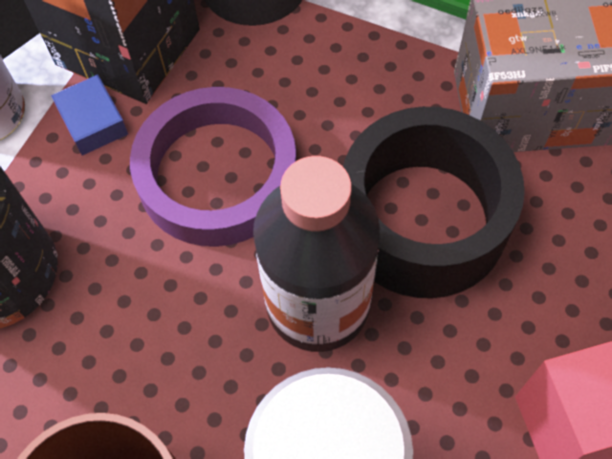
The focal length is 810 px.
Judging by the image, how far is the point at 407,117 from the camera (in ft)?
1.536

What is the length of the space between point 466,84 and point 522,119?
0.047 meters

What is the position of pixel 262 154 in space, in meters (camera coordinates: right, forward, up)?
(-0.028, 0.515, 0.048)

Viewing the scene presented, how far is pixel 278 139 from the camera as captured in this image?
492 millimetres

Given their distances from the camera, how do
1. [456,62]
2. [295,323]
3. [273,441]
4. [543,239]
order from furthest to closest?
[456,62]
[543,239]
[295,323]
[273,441]

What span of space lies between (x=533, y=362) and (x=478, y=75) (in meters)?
0.168

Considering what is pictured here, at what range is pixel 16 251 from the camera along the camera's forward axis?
0.420 metres

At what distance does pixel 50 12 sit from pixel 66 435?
265 millimetres

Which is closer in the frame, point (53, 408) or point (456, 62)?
point (53, 408)

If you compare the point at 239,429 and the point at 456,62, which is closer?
the point at 239,429

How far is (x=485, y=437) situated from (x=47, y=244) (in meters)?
0.266

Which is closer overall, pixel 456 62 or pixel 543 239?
pixel 543 239

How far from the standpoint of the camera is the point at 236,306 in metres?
0.470

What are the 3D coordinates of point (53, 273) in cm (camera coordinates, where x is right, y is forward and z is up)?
(-14.7, 47.0, -2.6)

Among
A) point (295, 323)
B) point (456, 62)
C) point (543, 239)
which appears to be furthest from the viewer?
point (456, 62)

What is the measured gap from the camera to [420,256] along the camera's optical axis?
1.408ft

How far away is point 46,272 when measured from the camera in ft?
1.509

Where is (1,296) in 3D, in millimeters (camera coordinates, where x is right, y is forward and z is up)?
(-163, 432, -36)

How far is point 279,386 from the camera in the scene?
1.073ft

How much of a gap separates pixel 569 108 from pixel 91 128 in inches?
11.38

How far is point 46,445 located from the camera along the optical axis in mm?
347

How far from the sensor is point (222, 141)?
52.0 centimetres
